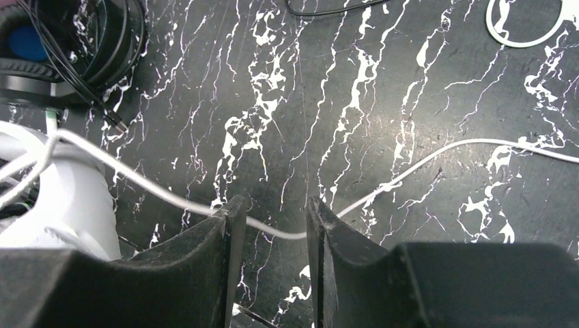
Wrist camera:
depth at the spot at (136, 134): 41.6 centimeters.
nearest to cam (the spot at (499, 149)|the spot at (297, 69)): The spot at (499, 149).
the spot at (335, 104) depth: 32.9 centimeters.
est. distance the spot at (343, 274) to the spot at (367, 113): 27.8 centimeters.
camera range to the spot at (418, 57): 30.2 centimeters.
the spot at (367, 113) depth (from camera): 31.7 centimeters.
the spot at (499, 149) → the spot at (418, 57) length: 12.0 centimeters.
